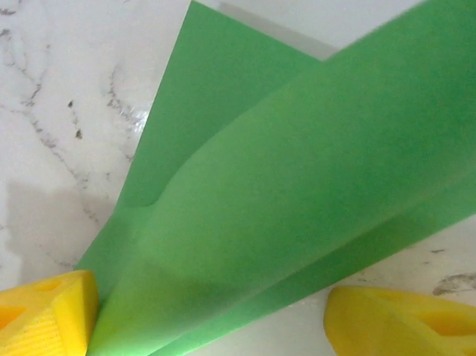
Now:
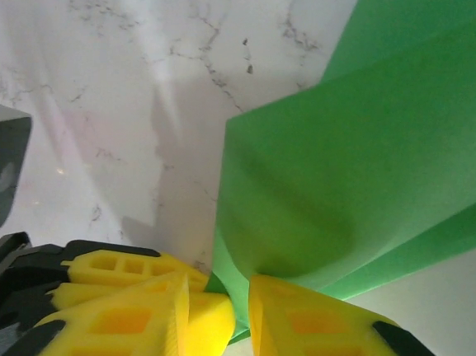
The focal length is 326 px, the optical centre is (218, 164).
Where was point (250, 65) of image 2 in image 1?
[78, 130]
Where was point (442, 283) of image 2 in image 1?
[259, 338]
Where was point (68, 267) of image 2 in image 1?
out of view
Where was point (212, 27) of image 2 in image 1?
[33, 81]
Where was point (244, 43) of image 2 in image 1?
[69, 105]
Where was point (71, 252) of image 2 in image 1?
out of view
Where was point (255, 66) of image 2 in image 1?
[83, 132]
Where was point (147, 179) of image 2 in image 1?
out of view
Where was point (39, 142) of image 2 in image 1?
out of view
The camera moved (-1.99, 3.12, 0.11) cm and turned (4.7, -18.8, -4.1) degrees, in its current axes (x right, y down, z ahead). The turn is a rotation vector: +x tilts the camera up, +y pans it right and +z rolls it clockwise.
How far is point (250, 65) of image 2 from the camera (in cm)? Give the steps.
Same point in image 1: (78, 130)
Lens distortion: small
Corrected for the turn = (78, 130) rotated by (-4.7, 18.8, 4.1) degrees = (195, 153)
Shift in y = 153 - 65 = 88 px
Pixels from centre = 153 - 164 = -11 px
Depth = (focal length * move down - pixels from centre * move ahead) / shift = (326 * 3.12 - (-11) * 0.11) / 88 = (1017.12 - (-1.21)) / 88 = 1018.33 / 88 = 11.6 cm
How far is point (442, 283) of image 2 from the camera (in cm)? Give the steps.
Same point in image 1: (259, 338)
Lens distortion: small
Corrected for the turn = (259, 338) rotated by (-4.7, 18.8, 4.1) degrees = (366, 401)
Shift in y = 401 - 283 = 118 px
Pixels from centre = 401 - 164 = 237 px
Depth = (focal length * move down - pixels from centre * move ahead) / shift = (326 * 3.12 - 237 * 0.11) / 118 = (1017.12 - 26.07) / 118 = 991.05 / 118 = 8.4 cm
